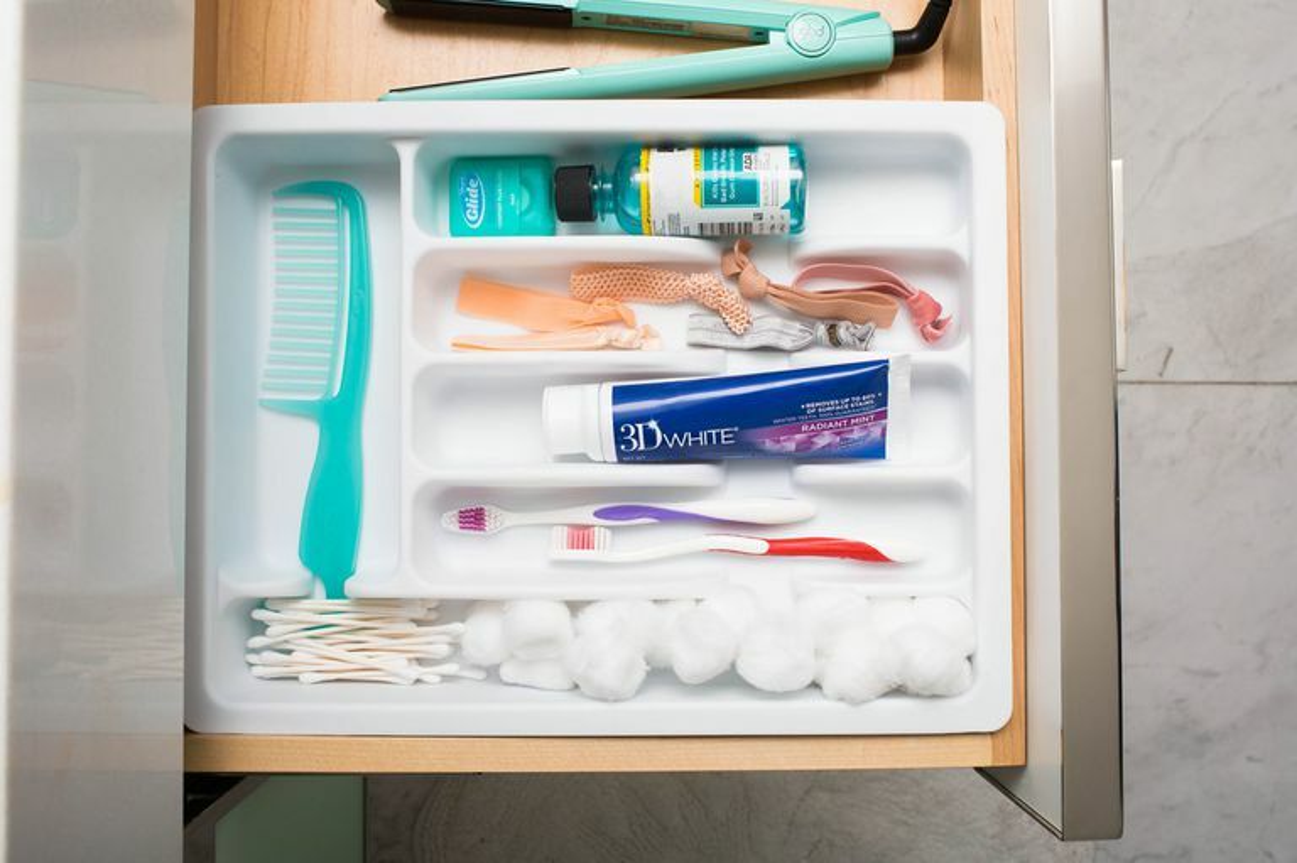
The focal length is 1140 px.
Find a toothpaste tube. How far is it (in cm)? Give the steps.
Position in the image: (737, 414)
Opposite edges: (544, 424), (906, 407)
Size in pixels = √((906 − 544)² + (424 − 407)²) = 362 px
Real size ≈ 17.9 cm
Distance from the camera = focal length × real size / size in pixels = 1140 × 17.9 / 362 = 56.4 cm
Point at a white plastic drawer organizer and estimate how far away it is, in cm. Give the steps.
Position in the image: (499, 439)
Opposite edges: (195, 433), (1005, 379)
Size in pixels = √((1005 − 195)² + (433 − 379)²) = 812 px
Real size ≈ 40.2 cm
Distance from the camera = focal length × real size / size in pixels = 1140 × 40.2 / 812 = 56.4 cm
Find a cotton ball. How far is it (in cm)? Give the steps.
Position in the image: (607, 666)
Opposite edges: (568, 651), (642, 681)
Size in pixels = √((642 − 568)² + (681 − 651)²) = 80 px
Real size ≈ 3.8 cm
Distance from the camera = focal length × real size / size in pixels = 1140 × 3.8 / 80 = 54.1 cm
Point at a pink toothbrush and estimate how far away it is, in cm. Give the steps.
Position in the image: (634, 515)
Opposite edges: (441, 522), (813, 509)
Size in pixels = √((813 − 441)² + (522 − 509)²) = 372 px
Real size ≈ 18.8 cm
Distance from the camera = focal length × real size / size in pixels = 1140 × 18.8 / 372 = 57.6 cm
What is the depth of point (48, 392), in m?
0.397
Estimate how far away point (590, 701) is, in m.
0.536
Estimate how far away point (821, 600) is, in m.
0.553
